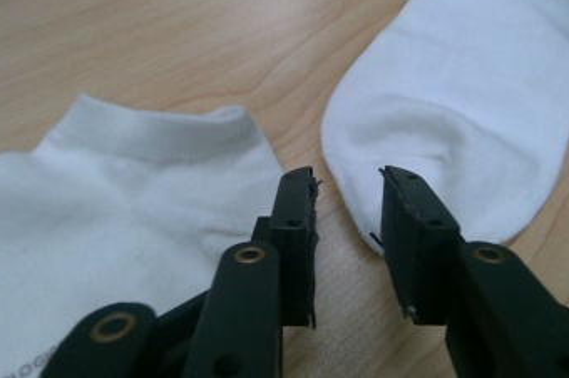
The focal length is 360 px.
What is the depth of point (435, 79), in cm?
12.5
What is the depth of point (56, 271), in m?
0.088
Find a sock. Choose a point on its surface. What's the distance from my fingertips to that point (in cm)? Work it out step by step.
Where the fingertips would meet: pixel (344, 198), depth ≈ 11.2 cm
Sock: pixel (456, 101), depth ≈ 11.8 cm
Forward = object depth - fingertip depth = 11.8 - 11.2 = 0.6 cm
Right of the fingertips ≈ 3.7 cm
Down from the fingertips ≈ -3.1 cm
Total distance = √(forward² + right² + down²) = √(0.6² + 3.7² + (-3.1)²) = 4.9 cm
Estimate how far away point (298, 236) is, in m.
0.072
